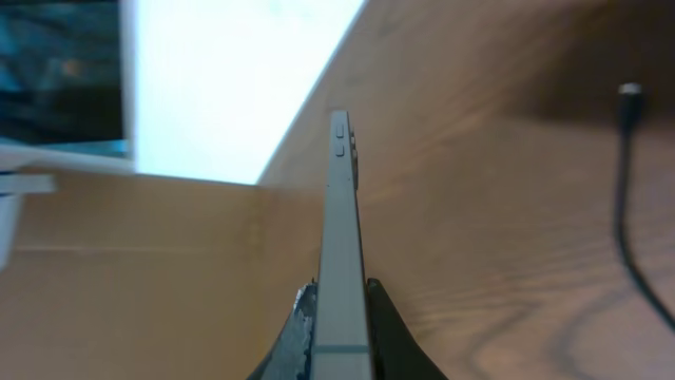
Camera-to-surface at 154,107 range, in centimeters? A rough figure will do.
76 cm
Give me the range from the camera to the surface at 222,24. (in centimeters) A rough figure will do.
60 cm
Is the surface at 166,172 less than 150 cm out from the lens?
yes
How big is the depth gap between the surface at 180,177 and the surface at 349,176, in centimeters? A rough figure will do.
90 cm
